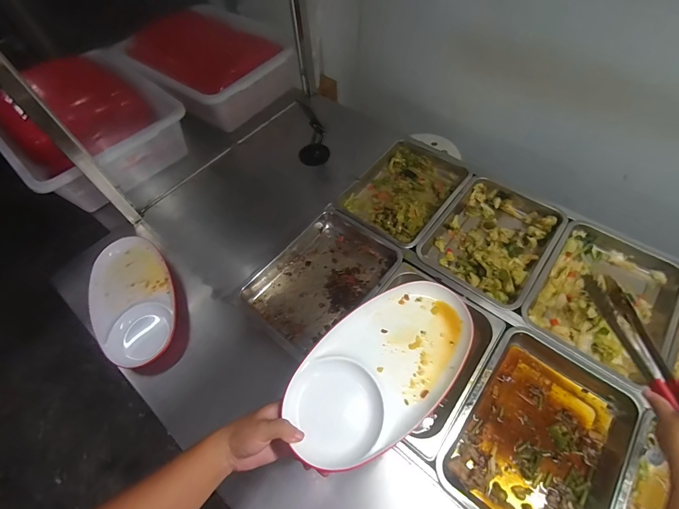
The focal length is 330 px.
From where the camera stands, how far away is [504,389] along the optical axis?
665 mm

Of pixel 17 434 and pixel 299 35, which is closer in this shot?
pixel 299 35

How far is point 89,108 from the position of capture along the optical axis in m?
0.948

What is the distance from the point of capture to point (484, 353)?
66.8 cm

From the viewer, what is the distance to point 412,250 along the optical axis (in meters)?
0.803

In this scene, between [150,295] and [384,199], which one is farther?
[384,199]

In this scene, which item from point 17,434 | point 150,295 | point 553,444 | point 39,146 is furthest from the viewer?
point 17,434

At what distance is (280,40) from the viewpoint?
51.26 inches

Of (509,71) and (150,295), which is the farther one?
(509,71)

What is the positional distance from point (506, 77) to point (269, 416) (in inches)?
67.70

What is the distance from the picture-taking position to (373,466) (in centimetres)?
106.4

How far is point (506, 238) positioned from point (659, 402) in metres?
0.469

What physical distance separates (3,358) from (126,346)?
128.6cm

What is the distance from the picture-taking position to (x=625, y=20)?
58.45 inches

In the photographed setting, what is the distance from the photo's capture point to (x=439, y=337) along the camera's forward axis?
0.545 metres

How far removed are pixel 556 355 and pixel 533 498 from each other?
281 millimetres

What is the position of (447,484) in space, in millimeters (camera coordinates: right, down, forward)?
(180, 384, 545)

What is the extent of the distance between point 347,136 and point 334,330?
795mm

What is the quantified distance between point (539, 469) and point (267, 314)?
615 mm

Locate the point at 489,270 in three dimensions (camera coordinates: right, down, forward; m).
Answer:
(0.354, 0.038, 0.771)

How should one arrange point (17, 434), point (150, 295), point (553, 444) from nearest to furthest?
1. point (553, 444)
2. point (150, 295)
3. point (17, 434)

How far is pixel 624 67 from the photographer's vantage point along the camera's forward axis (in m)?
1.681

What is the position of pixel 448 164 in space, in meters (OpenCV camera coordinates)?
(0.333, -0.276, 1.005)
